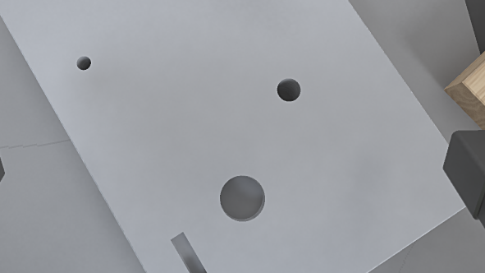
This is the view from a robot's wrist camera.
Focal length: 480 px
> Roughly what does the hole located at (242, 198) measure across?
About 0.014 metres.
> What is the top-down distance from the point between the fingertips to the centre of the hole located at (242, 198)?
About 0.014 metres.
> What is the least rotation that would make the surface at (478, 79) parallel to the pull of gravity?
About 90°.
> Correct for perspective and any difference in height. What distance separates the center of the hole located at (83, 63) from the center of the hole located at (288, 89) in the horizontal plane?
About 0.068 metres.
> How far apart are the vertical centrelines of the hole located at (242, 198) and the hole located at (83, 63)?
About 0.068 metres.
